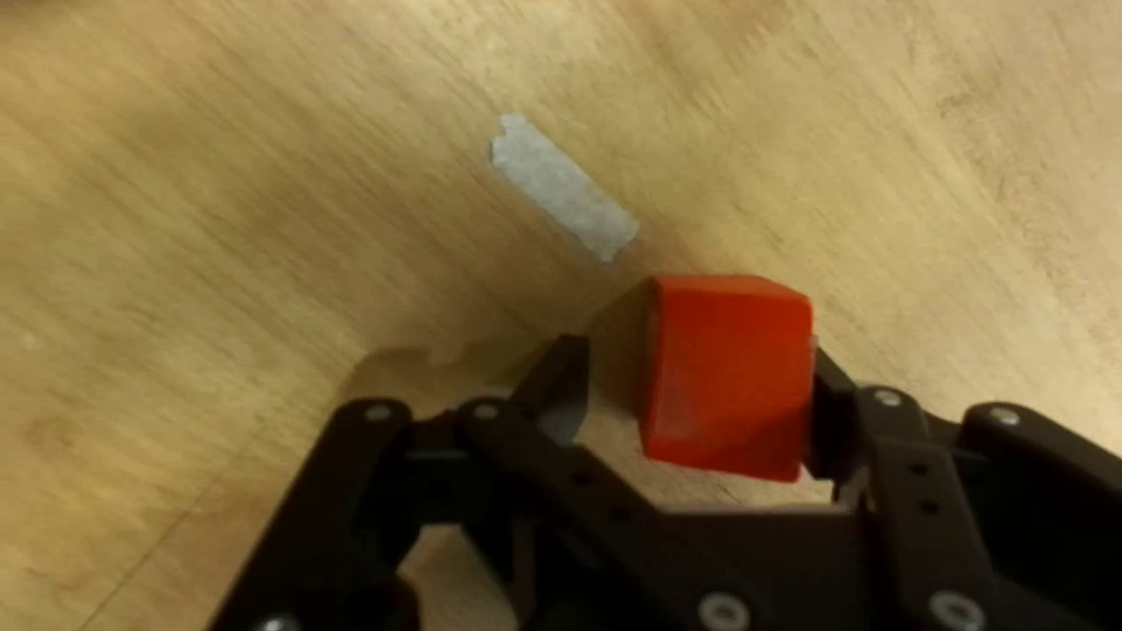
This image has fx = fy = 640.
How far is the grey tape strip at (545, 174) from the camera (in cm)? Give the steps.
Real size ≈ 4.0 cm
Edge pixels: (500, 133), (624, 246)
Apparent size = √((624 − 500)² + (246 − 133)²) = 168 px
Distance from the camera = focal length × real size ÷ apparent size = 640 × 4.0 ÷ 168 = 15.2 cm
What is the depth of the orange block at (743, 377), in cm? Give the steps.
Real size ≈ 3.5 cm
Edge pixels: (647, 371), (812, 382)
Apparent size = √((812 − 647)² + (382 − 371)²) = 165 px
Distance from the camera = focal length × real size ÷ apparent size = 640 × 3.5 ÷ 165 = 13.6 cm
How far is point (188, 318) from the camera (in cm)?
14.0
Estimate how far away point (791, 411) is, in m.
0.139
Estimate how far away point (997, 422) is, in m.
0.118
